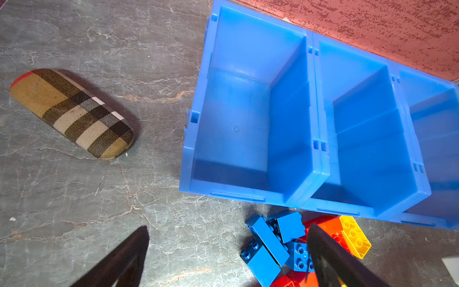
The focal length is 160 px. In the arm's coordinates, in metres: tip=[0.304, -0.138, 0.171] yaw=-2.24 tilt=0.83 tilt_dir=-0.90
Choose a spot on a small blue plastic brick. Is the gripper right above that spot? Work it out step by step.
Small blue plastic brick: pixel (262, 264)
Where the gripper would land: (202, 213)
Gap right in the image ≈ 0.077 m
Gap up in the image ≈ -0.059 m
Image right, in the arm's axes = (cos(yaw), sin(yaw)) = (cos(-2.24), sin(-2.24)) = (-0.620, -0.784)
Image up, in the arm's axes = (-sin(yaw), cos(yaw)) = (0.784, -0.620)
Move = gap right × image right + gap up × image up = 0.077 × (-0.620, -0.784) + (-0.059) × (0.784, -0.620) = (-0.094, -0.024) m
Goal = tip + move = (0.304, -0.138) + (-0.094, -0.024) = (0.210, -0.162) m
Distance to move = √((-0.094)² + (-0.024)²) = 0.097 m
Lined up (within 0.02 m)? 0.097 ≥ 0.02, so no
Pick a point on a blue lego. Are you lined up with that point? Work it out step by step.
Blue lego: pixel (297, 262)
Where the gripper would land: (202, 213)
Gap right in the image ≈ 0.125 m
Gap up in the image ≈ -0.058 m
Image right, in the arm's axes = (cos(yaw), sin(yaw)) = (cos(-2.24), sin(-2.24)) = (-0.620, -0.784)
Image up, in the arm's axes = (-sin(yaw), cos(yaw)) = (0.784, -0.620)
Move = gap right × image right + gap up × image up = 0.125 × (-0.620, -0.784) + (-0.058) × (0.784, -0.620) = (-0.123, -0.062) m
Goal = tip + move = (0.304, -0.138) + (-0.123, -0.062) = (0.181, -0.200) m
Distance to move = √((-0.123)² + (-0.062)²) = 0.138 m
Lined up (within 0.02 m)? 0.138 ≥ 0.02, so no
